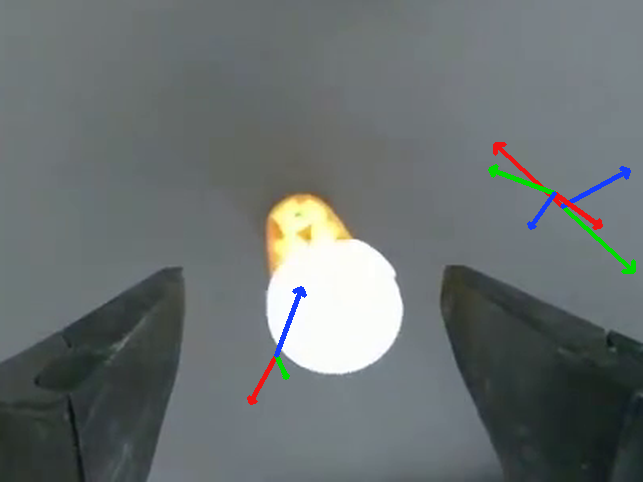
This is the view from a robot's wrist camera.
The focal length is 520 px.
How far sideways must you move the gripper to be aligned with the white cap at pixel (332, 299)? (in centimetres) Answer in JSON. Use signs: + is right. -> {"right_cm": 0.4}
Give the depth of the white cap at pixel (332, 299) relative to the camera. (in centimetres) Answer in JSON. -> {"answer_cm": 10.4}
